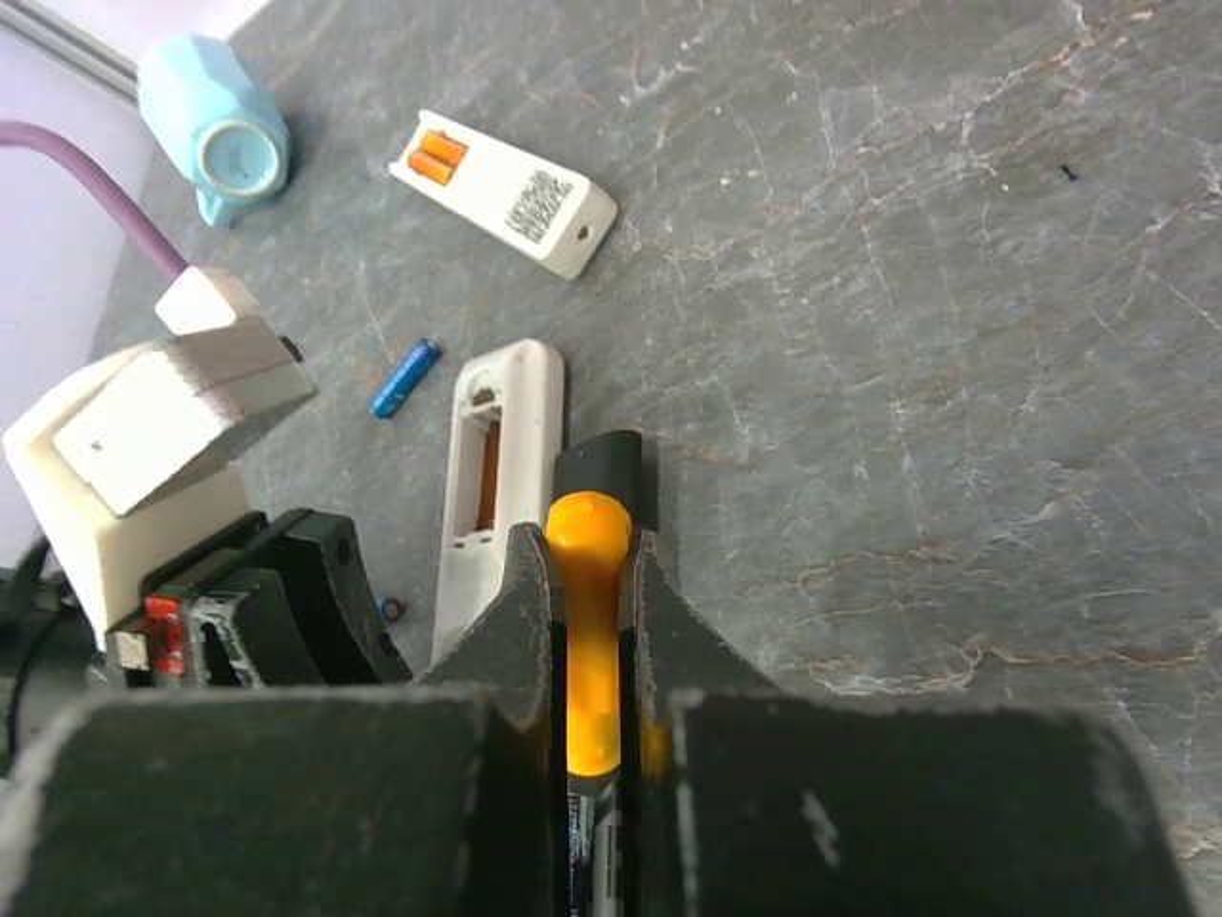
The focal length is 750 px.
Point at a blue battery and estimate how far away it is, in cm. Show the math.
Location: (426, 352)
Edge pixels: (375, 416), (432, 344)
Apparent size = sqrt((432 - 375)**2 + (416 - 344)**2) = 92 px
True size ~ 4.3 cm
Depth = focal length * true size / apparent size = 750 * 4.3 / 92 = 35.1 cm
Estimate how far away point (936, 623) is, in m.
0.178
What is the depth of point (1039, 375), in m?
0.179
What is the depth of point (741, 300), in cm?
24.0
